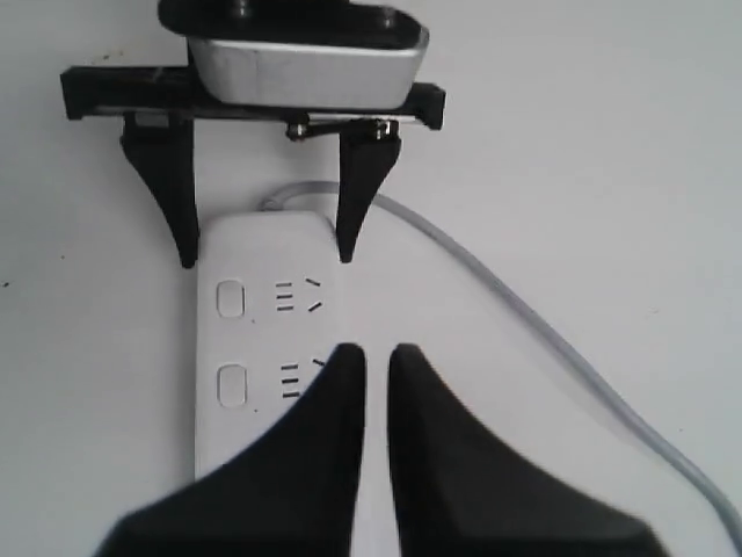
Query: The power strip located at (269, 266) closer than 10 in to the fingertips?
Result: Yes.
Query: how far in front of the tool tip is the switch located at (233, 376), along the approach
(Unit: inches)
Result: Approximately 4.9 in.
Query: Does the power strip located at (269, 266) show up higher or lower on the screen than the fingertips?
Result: Higher.
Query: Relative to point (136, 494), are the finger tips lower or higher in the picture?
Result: Higher.
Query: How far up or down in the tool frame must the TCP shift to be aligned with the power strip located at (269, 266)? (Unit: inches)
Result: Down 1.3 in.
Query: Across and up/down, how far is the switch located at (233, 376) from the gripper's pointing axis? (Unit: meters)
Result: Left 0.062 m; down 0.069 m.
